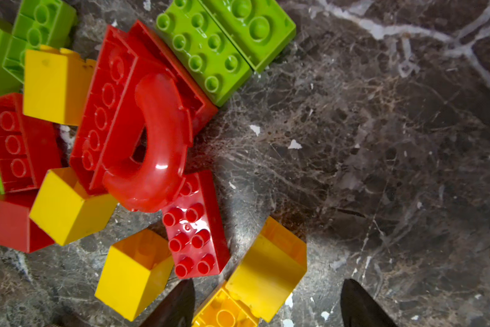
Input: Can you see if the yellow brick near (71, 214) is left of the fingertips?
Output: yes
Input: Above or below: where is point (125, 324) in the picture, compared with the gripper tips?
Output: below
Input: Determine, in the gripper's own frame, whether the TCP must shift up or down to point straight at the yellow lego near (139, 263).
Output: down
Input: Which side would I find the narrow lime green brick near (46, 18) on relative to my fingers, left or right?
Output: left
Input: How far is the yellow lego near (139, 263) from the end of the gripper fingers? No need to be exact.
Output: 9 centimeters
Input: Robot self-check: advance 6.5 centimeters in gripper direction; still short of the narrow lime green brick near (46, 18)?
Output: yes
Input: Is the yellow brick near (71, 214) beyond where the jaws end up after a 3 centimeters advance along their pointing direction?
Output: yes
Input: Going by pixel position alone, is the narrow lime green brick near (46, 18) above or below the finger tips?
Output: above
